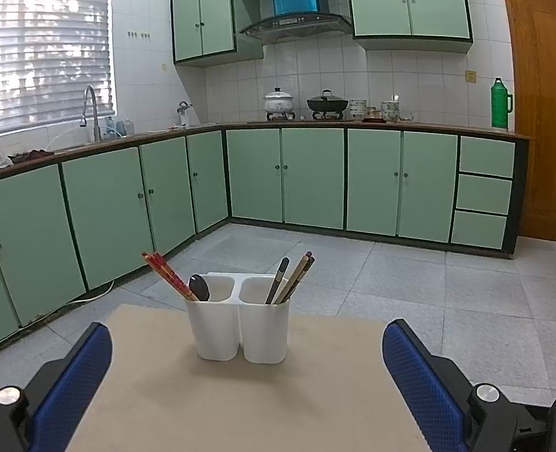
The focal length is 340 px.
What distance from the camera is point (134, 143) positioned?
5.603 ft

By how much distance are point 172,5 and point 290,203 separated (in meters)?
2.035

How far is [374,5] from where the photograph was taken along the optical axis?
180.1 centimetres

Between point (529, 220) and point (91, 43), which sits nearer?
point (91, 43)

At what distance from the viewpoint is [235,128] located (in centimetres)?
244.7

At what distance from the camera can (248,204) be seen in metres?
2.620

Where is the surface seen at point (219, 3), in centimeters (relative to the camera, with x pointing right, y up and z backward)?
(-42.3, 176.7, -223.9)

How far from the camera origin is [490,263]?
183.0 cm

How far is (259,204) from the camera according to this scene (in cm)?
258.0

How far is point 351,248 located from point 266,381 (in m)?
1.786

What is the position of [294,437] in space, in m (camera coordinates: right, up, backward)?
(0.026, -0.260, -0.359)

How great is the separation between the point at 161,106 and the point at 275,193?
1.199 meters

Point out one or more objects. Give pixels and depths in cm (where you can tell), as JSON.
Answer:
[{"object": "green flask", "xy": [501, 103], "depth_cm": 173.0}, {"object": "sink tap", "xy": [96, 128], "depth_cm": 189.2}, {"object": "beige table", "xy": [247, 446], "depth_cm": 34.6}, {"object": "dark spoon", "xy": [199, 287]}, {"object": "white two-compartment utensil holder", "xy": [242, 326], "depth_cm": 47.4}]

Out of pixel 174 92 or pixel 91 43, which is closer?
pixel 91 43

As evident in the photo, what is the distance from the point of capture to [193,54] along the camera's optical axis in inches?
98.23

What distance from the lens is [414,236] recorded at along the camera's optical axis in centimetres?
211.5

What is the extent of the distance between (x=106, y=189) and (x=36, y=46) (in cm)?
111.2
